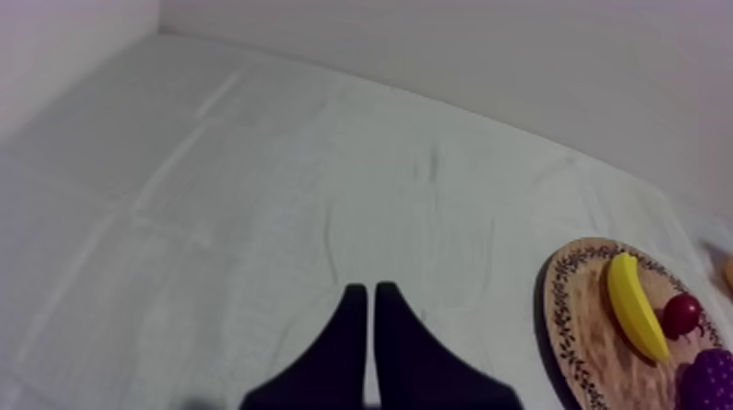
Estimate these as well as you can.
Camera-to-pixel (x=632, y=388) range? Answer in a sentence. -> Pixel (x=632, y=388) lies at roughly 32.2 cm from the camera.
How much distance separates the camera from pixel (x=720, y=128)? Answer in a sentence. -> The photo places pixel (x=720, y=128) at a depth of 59.9 cm.
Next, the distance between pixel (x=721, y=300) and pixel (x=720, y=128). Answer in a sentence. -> The estimated distance from pixel (x=720, y=128) to pixel (x=721, y=300) is 35.0 cm.
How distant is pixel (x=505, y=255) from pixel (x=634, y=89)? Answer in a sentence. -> As the crow flies, pixel (x=634, y=89) to pixel (x=505, y=255) is 43.6 cm.
